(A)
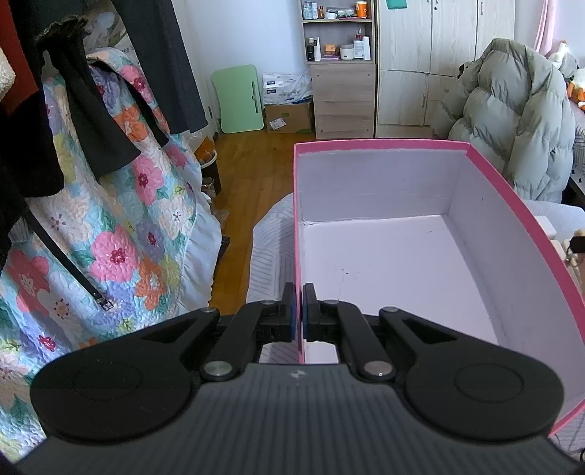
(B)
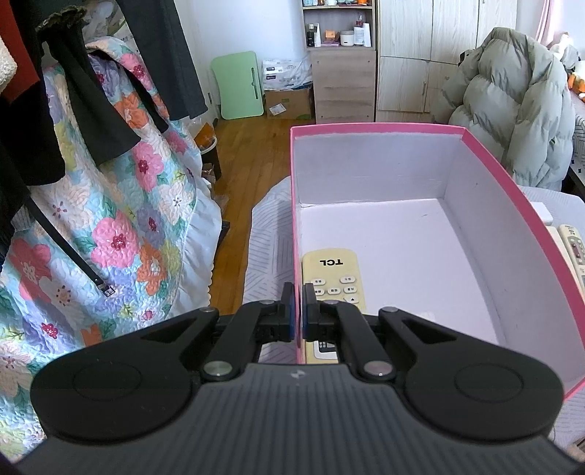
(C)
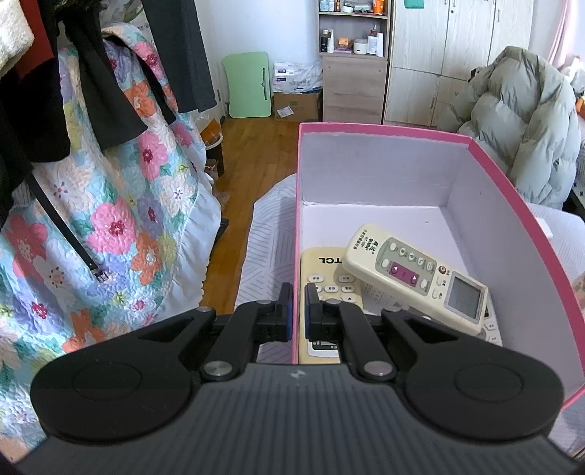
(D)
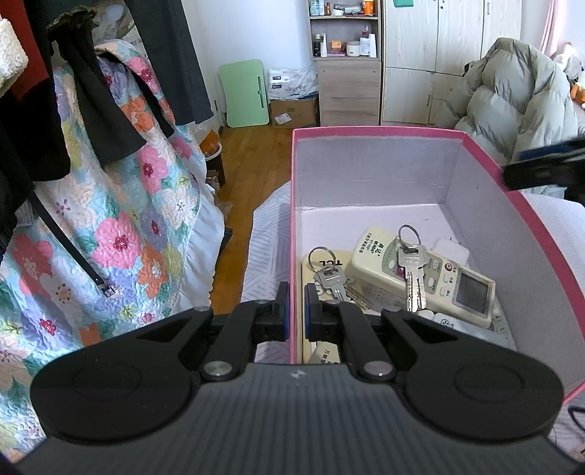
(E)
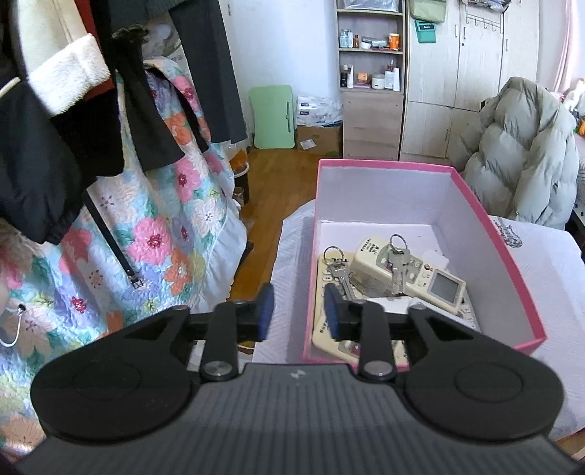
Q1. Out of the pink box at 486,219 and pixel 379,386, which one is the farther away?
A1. pink box at 486,219

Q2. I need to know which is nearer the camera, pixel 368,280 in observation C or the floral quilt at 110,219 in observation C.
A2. pixel 368,280 in observation C

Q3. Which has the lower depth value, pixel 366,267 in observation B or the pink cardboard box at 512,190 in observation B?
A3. pink cardboard box at 512,190 in observation B

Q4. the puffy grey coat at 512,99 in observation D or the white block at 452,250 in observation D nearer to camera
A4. white block

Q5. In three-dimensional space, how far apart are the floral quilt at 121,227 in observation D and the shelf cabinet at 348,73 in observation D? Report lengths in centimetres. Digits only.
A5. 171.8

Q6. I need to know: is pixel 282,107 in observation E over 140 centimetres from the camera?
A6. Yes.

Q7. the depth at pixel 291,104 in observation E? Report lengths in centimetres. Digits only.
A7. 221.8

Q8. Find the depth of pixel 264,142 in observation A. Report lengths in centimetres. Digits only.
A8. 208.5

